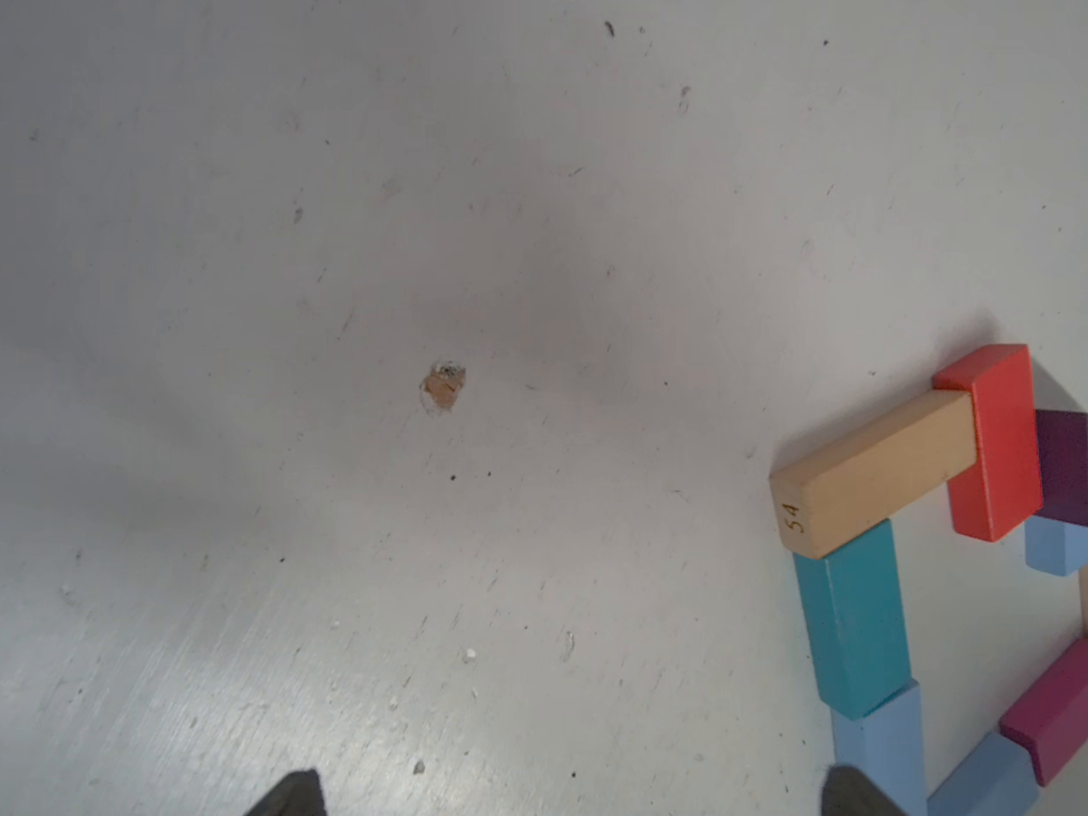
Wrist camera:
Prompt: Would cropping away the left half of this picture keep the red block at pixel 991,493 in view?
Response: yes

Prompt: To spot the red block at pixel 991,493 near the beginning of an edge-to-edge sweep of the photo, should the sweep begin at the right or left edge?
Response: right

